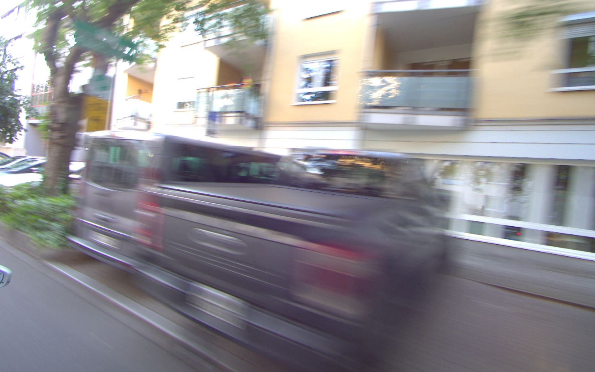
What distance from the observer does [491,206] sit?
7511 mm

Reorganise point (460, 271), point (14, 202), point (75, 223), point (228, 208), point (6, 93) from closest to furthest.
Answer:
point (228, 208) < point (75, 223) < point (460, 271) < point (14, 202) < point (6, 93)

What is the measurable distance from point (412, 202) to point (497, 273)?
4.03 m

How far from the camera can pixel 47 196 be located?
6.38 metres

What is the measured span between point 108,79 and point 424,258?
18.8 ft

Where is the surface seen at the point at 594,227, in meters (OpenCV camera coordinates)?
(6.23, 0.67, 6.45)

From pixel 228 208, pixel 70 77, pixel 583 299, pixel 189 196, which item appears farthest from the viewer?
pixel 70 77

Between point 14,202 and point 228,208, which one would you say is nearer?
point 228,208

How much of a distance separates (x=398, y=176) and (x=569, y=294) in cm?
426

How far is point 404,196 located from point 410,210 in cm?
19

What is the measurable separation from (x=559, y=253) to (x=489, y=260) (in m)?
1.31

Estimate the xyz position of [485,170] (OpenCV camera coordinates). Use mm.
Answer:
(4711, -577, 7731)

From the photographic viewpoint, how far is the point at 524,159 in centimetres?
713

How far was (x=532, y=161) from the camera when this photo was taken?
7.06 metres

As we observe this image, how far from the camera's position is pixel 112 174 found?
3.82m

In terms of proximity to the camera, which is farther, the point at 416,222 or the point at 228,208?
the point at 416,222

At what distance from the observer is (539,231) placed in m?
6.88

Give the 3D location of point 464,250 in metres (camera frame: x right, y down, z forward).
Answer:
(4.07, 1.32, 7.50)

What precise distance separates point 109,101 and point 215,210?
4655 mm

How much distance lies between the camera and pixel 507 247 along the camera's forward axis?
7.06 meters

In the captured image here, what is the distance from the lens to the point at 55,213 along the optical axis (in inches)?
205

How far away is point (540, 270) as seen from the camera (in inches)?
262

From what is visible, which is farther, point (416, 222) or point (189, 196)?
point (416, 222)
